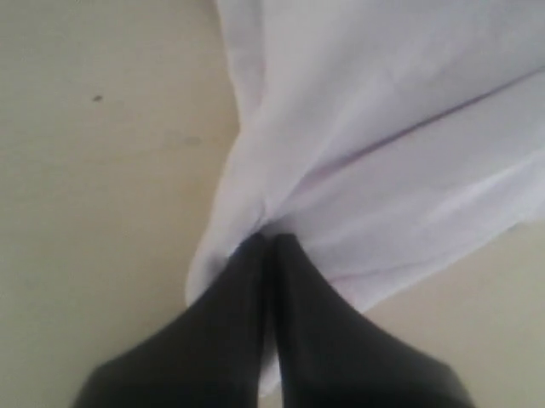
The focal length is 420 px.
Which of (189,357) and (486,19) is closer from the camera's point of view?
(189,357)

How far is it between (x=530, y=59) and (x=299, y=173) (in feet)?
0.27

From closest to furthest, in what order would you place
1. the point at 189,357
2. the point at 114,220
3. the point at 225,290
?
the point at 189,357 < the point at 225,290 < the point at 114,220

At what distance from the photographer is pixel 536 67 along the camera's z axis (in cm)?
13.5

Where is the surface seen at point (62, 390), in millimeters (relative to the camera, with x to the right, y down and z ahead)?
(-56, 56, 115)

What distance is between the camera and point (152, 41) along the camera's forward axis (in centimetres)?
10.7

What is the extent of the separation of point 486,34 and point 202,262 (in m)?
0.11

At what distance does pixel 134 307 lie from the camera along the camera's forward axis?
11.7 cm

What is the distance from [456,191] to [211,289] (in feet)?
0.28

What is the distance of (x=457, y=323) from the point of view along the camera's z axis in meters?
0.14

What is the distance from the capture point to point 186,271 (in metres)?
0.12

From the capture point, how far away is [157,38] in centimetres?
10.8

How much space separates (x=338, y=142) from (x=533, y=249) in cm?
7.9

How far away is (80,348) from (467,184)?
123 millimetres

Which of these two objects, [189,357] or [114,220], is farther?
[114,220]

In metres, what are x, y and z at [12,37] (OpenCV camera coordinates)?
(-0.062, -0.035, 0.101)

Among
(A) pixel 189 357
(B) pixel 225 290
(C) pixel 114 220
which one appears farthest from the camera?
(C) pixel 114 220

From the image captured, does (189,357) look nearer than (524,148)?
Yes

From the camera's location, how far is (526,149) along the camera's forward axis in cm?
13.4

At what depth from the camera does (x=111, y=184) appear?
0.368ft

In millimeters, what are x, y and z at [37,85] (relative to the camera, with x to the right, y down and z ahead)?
(-57, -24, 103)

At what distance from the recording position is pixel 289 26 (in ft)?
0.39

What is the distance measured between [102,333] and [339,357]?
3.14 inches
